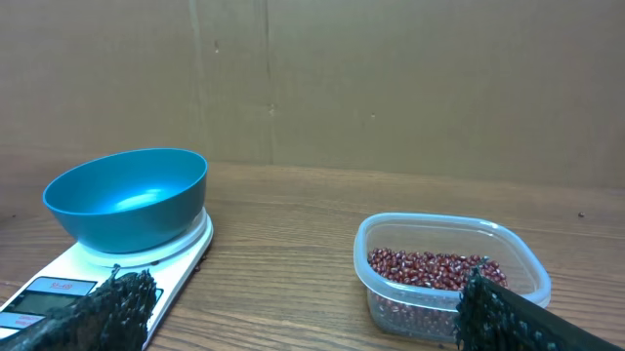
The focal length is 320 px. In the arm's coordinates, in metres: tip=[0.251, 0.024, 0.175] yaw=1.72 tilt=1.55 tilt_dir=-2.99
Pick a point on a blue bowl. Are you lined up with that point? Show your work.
Blue bowl: pixel (122, 219)
Spot straight below the gripper: below the picture
Offset right in the picture ≈ -0.176 m
Offset up in the picture ≈ 0.178 m
Picture right, in the arm's axes = (cos(yaw), sin(yaw)) = (cos(1.72), sin(1.72)) = (-0.149, 0.989)
Picture up, in the arm's axes = (-sin(yaw), cos(yaw)) = (-0.989, -0.149)
Move = offset right · picture right + offset up · picture up = -0.176 · (-0.149, 0.989) + 0.178 · (-0.989, -0.149) = (-0.150, -0.201) m
Goal = tip + move = (0.251, 0.024) + (-0.150, -0.201) = (0.101, -0.177) m
Distance to move = √((-0.150)² + (-0.201)²) = 0.251 m
Lined up (within 0.02 m)? 0.251 ≥ 0.02, so no
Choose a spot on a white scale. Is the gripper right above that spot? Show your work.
White scale: pixel (76, 272)
Spot straight below the gripper: below the picture
Offset right in the picture ≈ -0.245 m
Offset up in the picture ≈ 0.184 m
Picture right, in the arm's axes = (cos(yaw), sin(yaw)) = (cos(1.72), sin(1.72)) = (-0.149, 0.989)
Picture up, in the arm's axes = (-sin(yaw), cos(yaw)) = (-0.989, -0.149)
Move = offset right · picture right + offset up · picture up = -0.245 · (-0.149, 0.989) + 0.184 · (-0.989, -0.149) = (-0.145, -0.270) m
Goal = tip + move = (0.251, 0.024) + (-0.145, -0.270) = (0.106, -0.246) m
Distance to move = √((-0.145)² + (-0.270)²) = 0.306 m
Lined up (within 0.02 m)? 0.306 ≥ 0.02, so no
